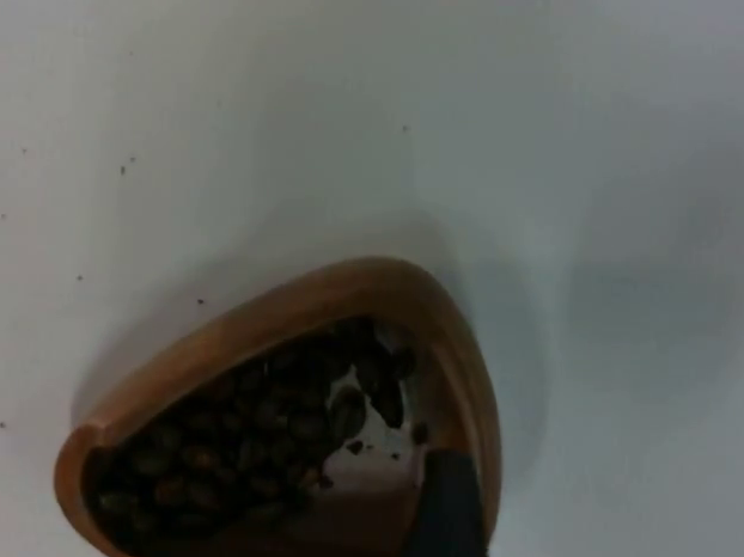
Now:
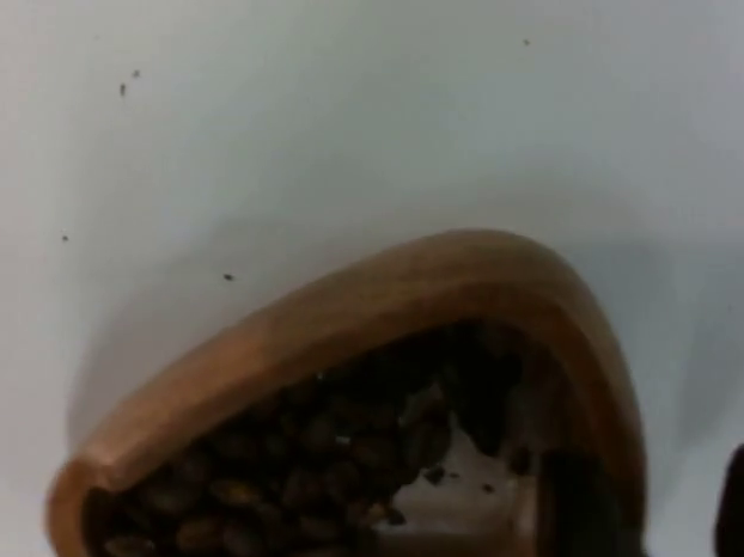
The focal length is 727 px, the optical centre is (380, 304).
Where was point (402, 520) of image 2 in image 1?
[331, 484]
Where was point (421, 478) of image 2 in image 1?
[345, 449]
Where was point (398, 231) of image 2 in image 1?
[322, 262]
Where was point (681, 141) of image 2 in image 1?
[516, 192]
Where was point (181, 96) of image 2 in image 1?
[162, 173]
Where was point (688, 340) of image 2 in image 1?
[538, 335]
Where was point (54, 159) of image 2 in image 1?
[72, 220]
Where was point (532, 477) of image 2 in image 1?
[426, 445]
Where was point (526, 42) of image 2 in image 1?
[402, 129]
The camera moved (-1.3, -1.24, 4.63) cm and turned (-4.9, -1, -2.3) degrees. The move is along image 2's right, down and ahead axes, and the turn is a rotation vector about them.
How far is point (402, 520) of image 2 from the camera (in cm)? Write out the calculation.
In image 1: (331, 484)
Lens distortion: small
Without the rotation = (331, 484) rotated by (4.9, 1, 2.3) degrees = (339, 417)
Shift in y = 417 - 520 = -103 px
Pixels from centre = 417 - 304 = 113 px
Depth = (focal length * move down - pixels from centre * move ahead) / shift = (727 * (-1.24) - 113 * 4.63) / (-103) = (-901.48 - 523.19) / (-103) = -1424.67 / (-103) = 13.8 cm
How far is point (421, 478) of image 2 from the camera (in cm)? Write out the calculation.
In image 1: (345, 449)
Lens distortion: small
Without the rotation = (345, 449) rotated by (4.9, 1, 2.3) degrees = (354, 384)
Shift in y = 384 - 478 = -94 px
Pixels from centre = 384 - 304 = 80 px
Depth = (focal length * move down - pixels from centre * move ahead) / shift = (727 * (-1.24) - 80 * 4.63) / (-94) = (-901.48 - 370.4) / (-94) = -1271.88 / (-94) = 13.5 cm
